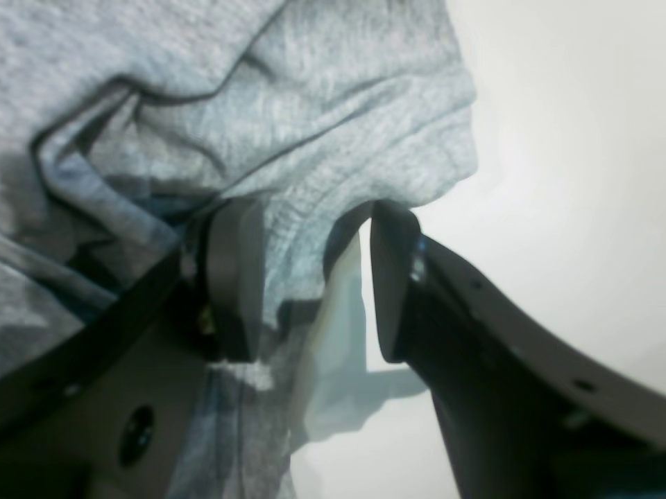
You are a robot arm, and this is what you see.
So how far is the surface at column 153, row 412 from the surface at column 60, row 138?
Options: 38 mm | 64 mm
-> 64 mm
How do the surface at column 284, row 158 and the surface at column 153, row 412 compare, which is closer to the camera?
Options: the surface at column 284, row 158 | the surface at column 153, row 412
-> the surface at column 153, row 412
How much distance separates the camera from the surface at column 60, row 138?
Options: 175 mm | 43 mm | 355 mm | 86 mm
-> 86 mm
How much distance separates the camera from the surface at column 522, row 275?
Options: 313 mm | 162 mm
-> 162 mm
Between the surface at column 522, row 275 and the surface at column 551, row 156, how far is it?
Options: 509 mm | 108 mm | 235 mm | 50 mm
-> 50 mm
